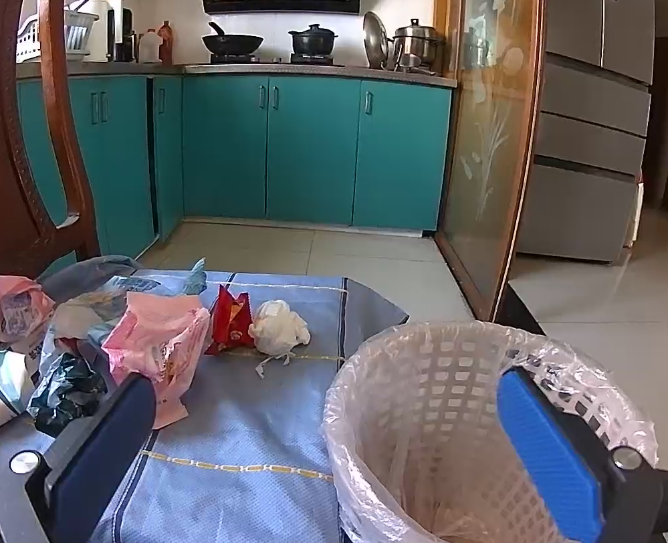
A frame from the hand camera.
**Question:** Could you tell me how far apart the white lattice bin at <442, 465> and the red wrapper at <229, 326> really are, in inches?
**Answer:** Roughly 11.1 inches.

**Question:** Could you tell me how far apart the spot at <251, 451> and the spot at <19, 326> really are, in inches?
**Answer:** Roughly 10.8 inches.

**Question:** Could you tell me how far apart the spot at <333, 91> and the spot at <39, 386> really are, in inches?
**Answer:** Roughly 68.2 inches.

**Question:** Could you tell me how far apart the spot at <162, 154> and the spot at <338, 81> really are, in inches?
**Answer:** Roughly 33.2 inches.

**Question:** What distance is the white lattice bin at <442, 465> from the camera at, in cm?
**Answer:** 42.1 centimetres.

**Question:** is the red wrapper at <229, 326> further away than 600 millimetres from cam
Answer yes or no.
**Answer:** no

